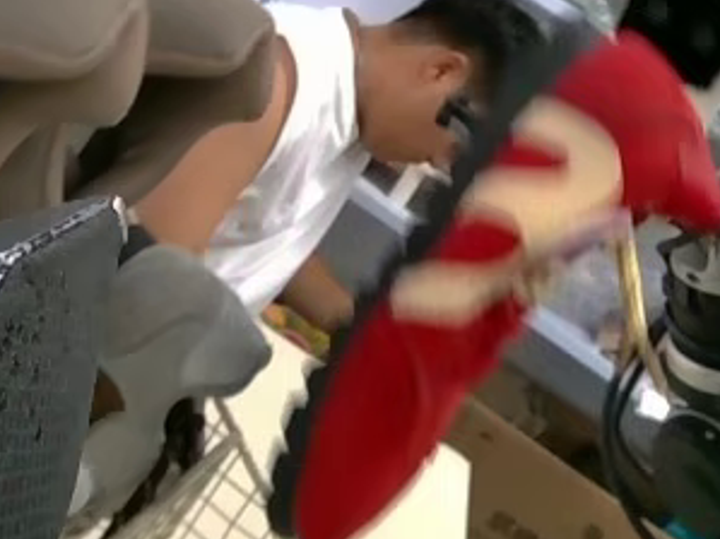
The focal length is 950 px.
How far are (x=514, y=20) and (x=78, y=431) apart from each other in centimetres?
105.6

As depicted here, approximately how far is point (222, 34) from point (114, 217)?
0.533ft

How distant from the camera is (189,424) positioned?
0.33 meters

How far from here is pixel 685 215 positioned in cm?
23.8

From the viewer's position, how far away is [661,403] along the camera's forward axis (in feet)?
1.55

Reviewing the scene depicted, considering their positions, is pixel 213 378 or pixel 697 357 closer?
pixel 213 378

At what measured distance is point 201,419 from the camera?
33.1 centimetres

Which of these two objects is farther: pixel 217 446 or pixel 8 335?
pixel 217 446

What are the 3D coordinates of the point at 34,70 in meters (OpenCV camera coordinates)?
(-0.060, -0.037, 0.172)

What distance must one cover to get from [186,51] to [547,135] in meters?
0.10

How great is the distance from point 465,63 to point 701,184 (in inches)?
34.32

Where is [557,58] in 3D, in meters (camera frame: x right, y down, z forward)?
(0.051, -0.054, 0.240)

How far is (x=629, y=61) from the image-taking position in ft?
0.78

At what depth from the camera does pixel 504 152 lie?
218 millimetres

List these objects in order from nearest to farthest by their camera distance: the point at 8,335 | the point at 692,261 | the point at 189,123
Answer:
the point at 8,335, the point at 189,123, the point at 692,261

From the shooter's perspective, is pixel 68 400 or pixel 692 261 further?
pixel 692 261

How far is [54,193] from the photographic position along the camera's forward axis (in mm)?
244

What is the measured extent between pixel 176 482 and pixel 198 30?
15.7cm

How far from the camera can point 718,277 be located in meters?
0.40

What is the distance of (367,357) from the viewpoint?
0.624ft

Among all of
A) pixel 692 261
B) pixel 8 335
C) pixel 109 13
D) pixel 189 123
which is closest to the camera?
pixel 8 335

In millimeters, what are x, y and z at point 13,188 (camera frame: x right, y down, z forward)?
(-86, -20, 235)

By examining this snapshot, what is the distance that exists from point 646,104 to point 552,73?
2.4cm
